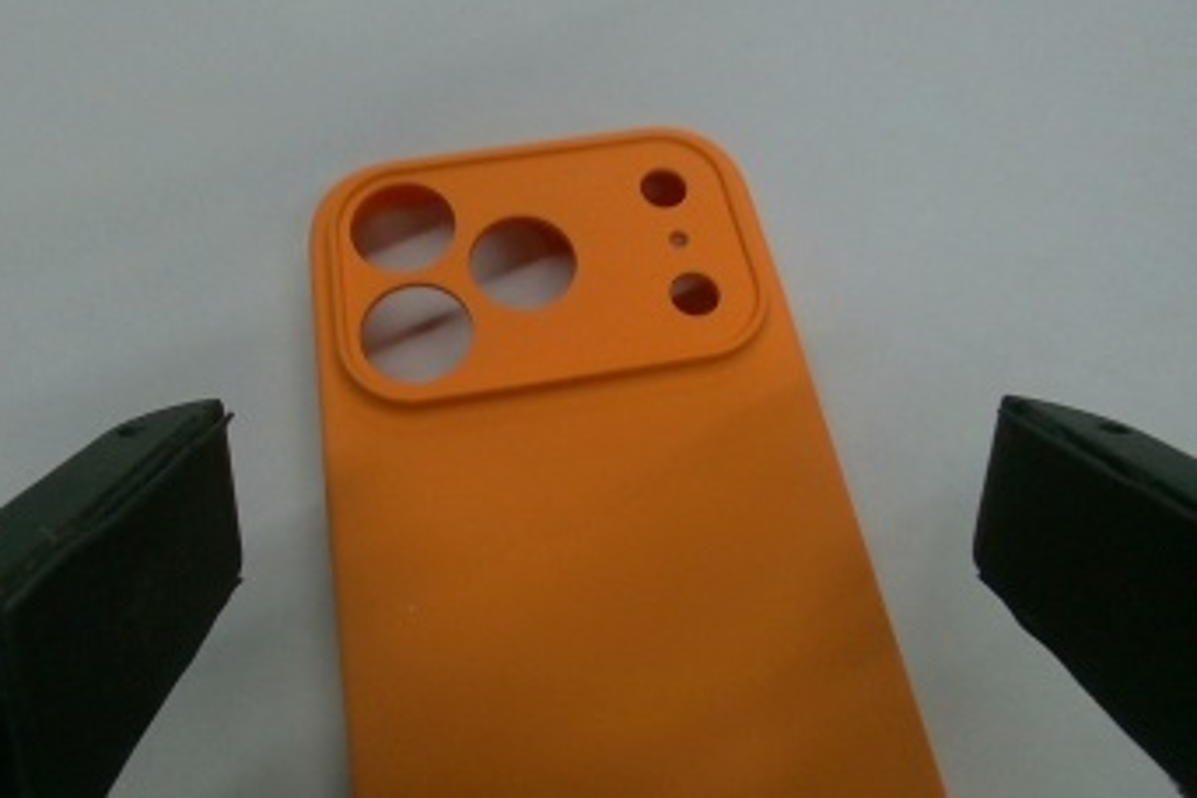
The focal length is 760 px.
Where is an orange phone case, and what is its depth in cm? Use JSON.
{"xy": [607, 484], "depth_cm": 11.2}
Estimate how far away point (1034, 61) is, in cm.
15.7
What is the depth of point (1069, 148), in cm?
14.9
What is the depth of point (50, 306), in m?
0.132
